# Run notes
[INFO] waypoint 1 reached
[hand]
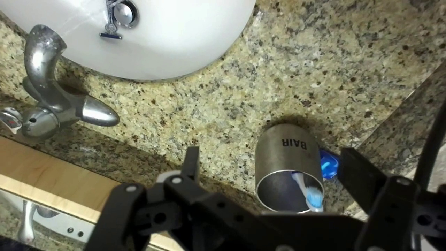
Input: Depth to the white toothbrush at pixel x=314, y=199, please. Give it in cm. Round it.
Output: 21 centimeters
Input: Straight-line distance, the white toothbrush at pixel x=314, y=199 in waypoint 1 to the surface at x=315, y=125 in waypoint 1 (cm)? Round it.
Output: 18 centimeters
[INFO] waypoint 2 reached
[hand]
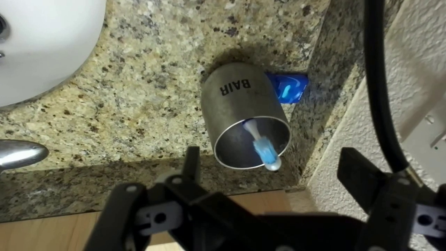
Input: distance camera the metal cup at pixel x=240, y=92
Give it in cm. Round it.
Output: 24 centimeters
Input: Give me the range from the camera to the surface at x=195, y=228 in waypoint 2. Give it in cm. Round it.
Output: 10 centimeters
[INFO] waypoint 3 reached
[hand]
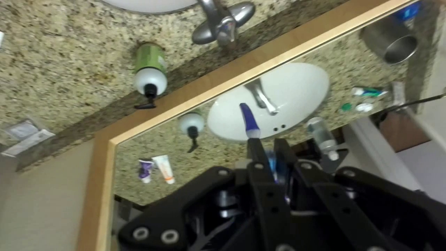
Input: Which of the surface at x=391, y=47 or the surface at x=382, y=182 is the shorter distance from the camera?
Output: the surface at x=382, y=182
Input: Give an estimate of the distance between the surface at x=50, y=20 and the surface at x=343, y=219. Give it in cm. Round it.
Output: 64 centimeters
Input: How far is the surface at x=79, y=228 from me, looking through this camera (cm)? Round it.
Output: 51 centimeters
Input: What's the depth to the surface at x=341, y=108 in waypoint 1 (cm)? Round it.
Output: 35 centimeters
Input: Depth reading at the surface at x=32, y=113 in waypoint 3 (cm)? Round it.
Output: 70 centimeters
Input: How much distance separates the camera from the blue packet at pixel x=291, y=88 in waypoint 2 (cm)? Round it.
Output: 32 centimeters
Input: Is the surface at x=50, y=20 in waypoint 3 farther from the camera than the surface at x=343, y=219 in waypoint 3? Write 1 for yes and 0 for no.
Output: 1
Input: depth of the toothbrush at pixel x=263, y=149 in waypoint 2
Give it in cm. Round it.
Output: 16 centimeters
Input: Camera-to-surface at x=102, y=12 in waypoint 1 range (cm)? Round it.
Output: 33 centimeters
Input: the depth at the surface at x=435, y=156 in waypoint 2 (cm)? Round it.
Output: 19 centimeters
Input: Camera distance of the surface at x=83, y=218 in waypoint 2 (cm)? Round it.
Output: 34 centimeters
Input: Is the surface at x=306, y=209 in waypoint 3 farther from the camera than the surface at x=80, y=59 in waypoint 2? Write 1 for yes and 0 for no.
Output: 0
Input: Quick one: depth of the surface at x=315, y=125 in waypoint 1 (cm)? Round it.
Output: 37 centimeters
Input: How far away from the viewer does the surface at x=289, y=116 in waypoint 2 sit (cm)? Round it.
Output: 38 centimeters
